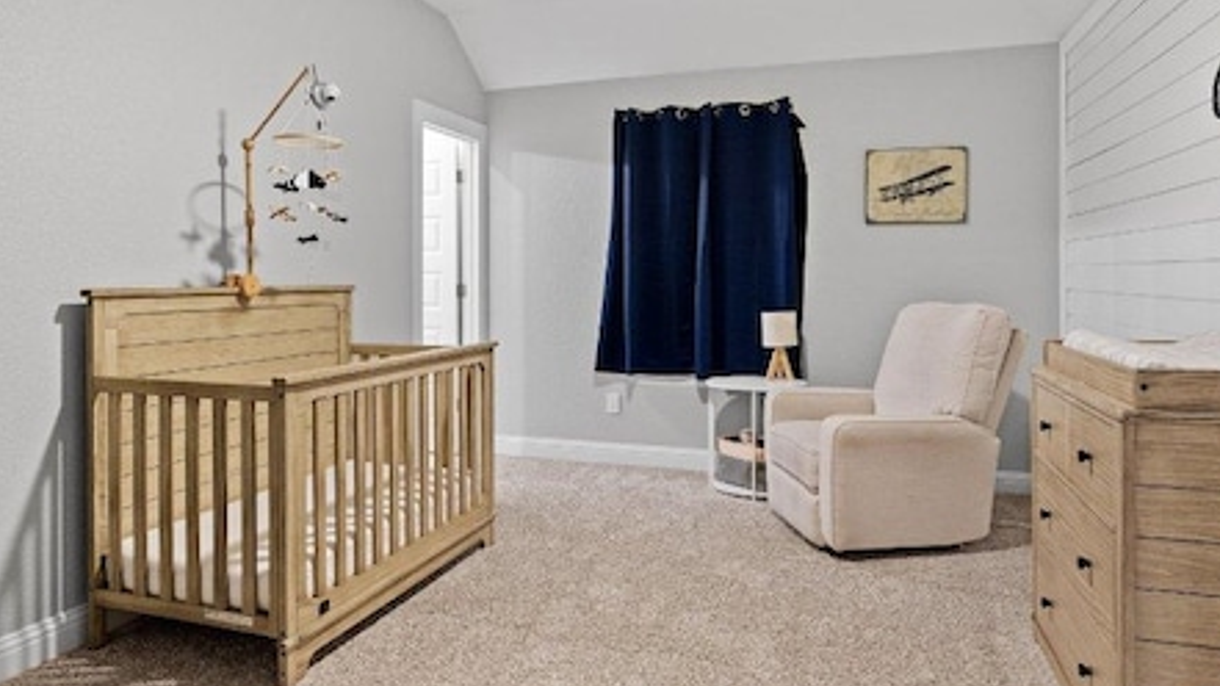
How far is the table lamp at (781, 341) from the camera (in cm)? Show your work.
Endpoints: (779, 310), (780, 381)
Actual size ~ 34.6 cm
Size in the image = sqrt((780 - 779)**2 + (381 - 310)**2) = 71 px
Focal length ~ 900 px
Distance from the camera = focal length * actual size / size in the image = 900 * 34.6 / 71 = 438.6 cm
